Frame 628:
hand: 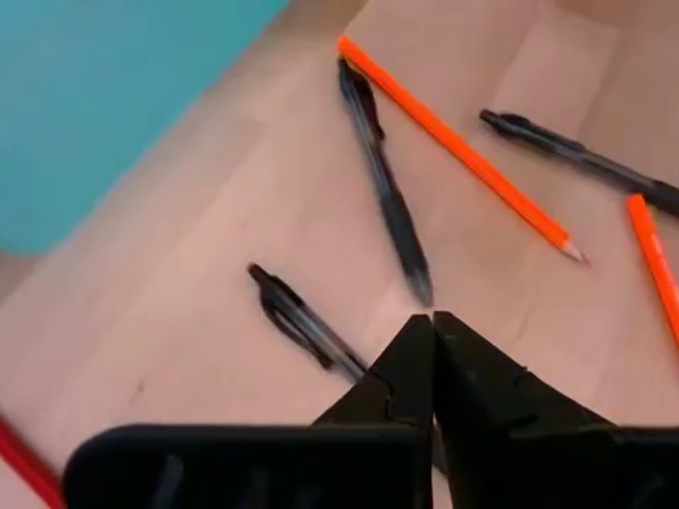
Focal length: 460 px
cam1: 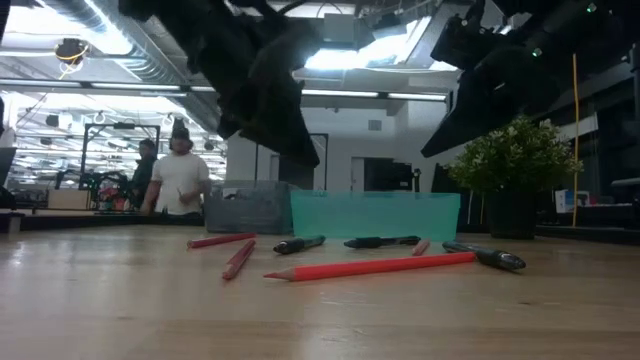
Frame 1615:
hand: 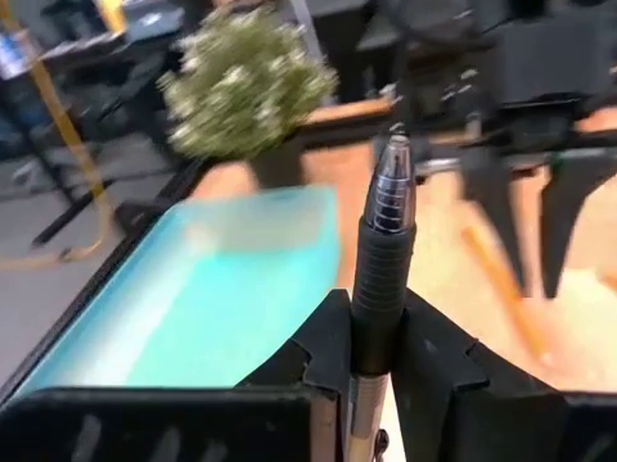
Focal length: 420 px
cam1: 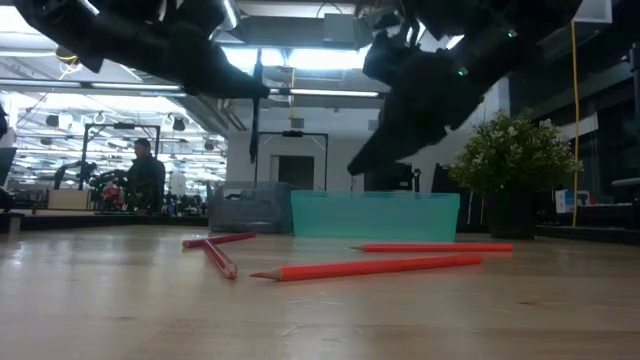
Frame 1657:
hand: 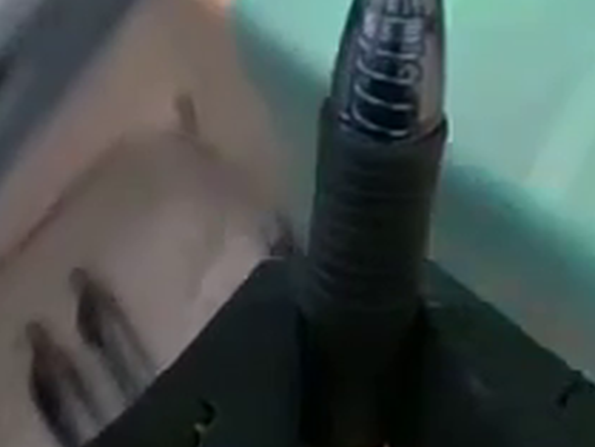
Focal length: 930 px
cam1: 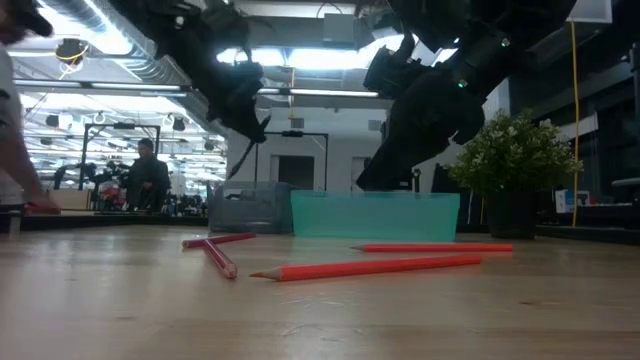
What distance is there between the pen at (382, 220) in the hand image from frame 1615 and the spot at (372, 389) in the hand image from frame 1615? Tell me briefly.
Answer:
Estimated: 3.9cm.
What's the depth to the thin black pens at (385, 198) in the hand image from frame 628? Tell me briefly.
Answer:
It's 20.8cm away.
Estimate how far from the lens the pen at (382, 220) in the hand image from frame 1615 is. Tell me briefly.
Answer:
It's 7.5cm away.
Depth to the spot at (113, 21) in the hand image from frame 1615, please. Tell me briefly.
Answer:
176.0cm from the camera.
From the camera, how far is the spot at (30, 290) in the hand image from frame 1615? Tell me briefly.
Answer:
I'd say 223.9cm.
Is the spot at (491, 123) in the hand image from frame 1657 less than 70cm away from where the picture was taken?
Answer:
yes
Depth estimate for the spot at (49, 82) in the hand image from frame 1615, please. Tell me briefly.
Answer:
Approximately 198.6cm.
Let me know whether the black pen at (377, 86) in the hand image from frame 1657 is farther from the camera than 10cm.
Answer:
no
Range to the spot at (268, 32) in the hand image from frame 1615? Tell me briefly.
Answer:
Roughly 44.0cm.
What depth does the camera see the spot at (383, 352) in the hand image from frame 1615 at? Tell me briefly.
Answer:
8.5cm or so.
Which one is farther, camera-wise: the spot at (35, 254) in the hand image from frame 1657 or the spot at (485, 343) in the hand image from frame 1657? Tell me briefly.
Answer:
Looks like the spot at (35, 254) in the hand image from frame 1657.
